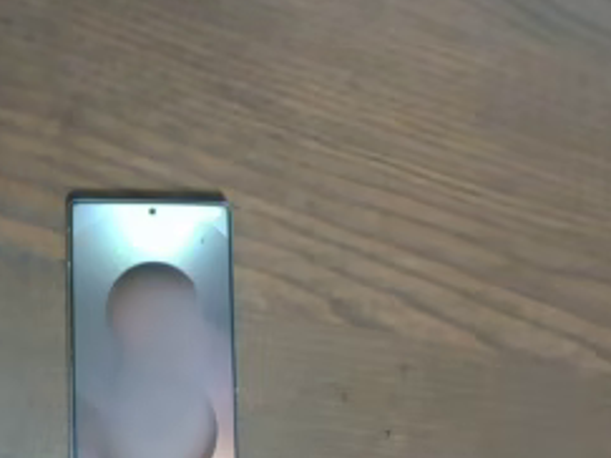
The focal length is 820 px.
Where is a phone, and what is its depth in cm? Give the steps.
Pixel: (147, 242)
Endpoints: (72, 382), (236, 379)
Size in pixels = √((236 - 72)² + (382 - 379)²) = 164 px
Physical size ≈ 7.8 cm
Distance from the camera = focal length · physical size / size in pixels = 820 · 7.8 / 164 = 39.0 cm
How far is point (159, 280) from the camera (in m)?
0.381
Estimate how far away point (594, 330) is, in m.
0.483
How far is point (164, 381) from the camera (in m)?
0.382
